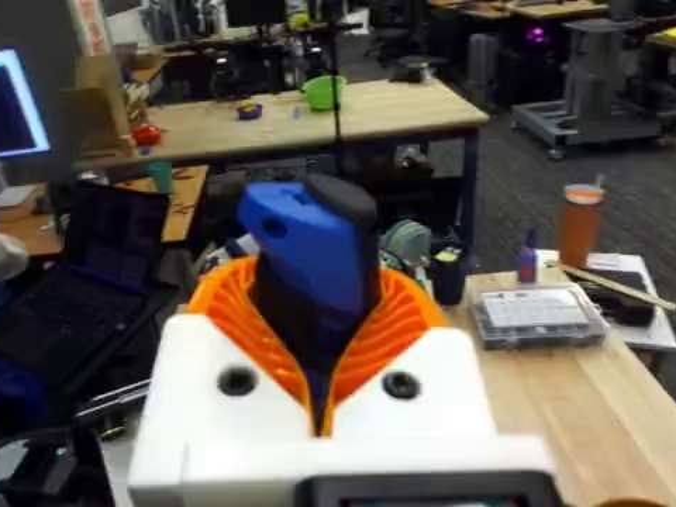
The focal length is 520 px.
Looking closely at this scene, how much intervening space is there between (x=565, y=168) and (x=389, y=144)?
1878mm

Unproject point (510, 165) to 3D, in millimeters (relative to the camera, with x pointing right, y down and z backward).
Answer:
(1227, -633, -3778)

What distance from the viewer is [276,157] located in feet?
7.519

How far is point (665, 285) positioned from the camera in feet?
7.969

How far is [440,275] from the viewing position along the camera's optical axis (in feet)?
3.059

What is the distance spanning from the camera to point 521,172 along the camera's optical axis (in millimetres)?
3661

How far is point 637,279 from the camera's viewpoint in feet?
4.567

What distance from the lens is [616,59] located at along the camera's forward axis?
3692mm

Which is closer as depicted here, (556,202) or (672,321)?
(672,321)

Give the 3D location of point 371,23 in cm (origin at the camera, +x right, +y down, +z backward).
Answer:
(45.1, -321.4, -717.5)

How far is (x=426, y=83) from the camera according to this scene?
2.929 metres

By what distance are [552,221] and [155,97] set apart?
12.811ft

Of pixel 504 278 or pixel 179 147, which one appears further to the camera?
pixel 179 147

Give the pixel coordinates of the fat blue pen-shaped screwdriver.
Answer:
(310, 261)

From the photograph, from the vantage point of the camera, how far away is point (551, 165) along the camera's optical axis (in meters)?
3.720

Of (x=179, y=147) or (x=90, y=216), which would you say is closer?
(x=90, y=216)

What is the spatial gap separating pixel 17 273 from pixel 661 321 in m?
1.720

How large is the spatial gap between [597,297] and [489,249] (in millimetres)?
1503
